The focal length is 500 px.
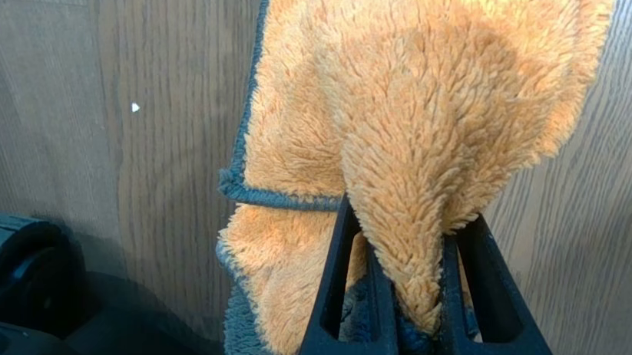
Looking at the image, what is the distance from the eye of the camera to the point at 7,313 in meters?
0.442

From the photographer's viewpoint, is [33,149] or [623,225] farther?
[33,149]

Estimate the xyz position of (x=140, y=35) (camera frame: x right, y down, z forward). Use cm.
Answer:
(-14.3, -11.5, 42.8)

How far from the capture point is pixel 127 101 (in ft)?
1.502

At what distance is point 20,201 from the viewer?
1.699 ft

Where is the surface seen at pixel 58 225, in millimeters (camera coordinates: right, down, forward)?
(-259, 50, 523)

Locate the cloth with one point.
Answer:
(426, 81)

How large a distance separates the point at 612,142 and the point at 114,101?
1.417ft

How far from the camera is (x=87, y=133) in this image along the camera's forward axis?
1.566 ft

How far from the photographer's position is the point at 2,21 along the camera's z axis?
45.1 centimetres

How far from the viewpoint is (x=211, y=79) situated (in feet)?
1.422

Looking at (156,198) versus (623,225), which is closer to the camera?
(623,225)

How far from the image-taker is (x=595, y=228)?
421 mm

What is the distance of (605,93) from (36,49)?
1.572 feet

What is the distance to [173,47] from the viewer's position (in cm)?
42.7

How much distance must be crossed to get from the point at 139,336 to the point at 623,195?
19.13 inches

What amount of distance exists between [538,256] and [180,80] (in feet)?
1.171
